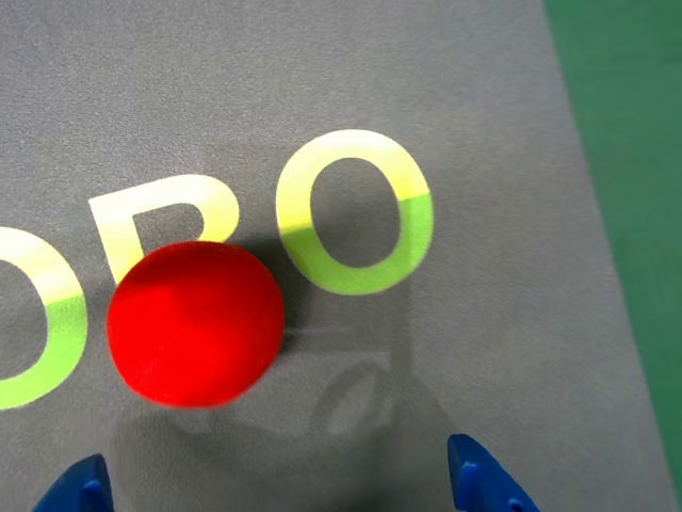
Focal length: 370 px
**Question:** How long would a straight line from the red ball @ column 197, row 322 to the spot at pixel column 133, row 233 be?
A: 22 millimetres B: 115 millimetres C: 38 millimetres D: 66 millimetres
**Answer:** C: 38 millimetres

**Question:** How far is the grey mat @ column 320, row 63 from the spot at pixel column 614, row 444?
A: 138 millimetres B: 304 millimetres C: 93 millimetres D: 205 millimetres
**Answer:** A: 138 millimetres

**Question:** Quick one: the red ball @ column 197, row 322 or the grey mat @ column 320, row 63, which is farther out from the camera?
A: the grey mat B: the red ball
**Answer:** A: the grey mat

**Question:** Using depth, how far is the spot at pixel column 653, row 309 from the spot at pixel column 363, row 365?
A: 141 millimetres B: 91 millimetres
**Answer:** B: 91 millimetres

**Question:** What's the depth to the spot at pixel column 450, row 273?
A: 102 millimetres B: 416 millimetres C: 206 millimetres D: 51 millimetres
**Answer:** A: 102 millimetres

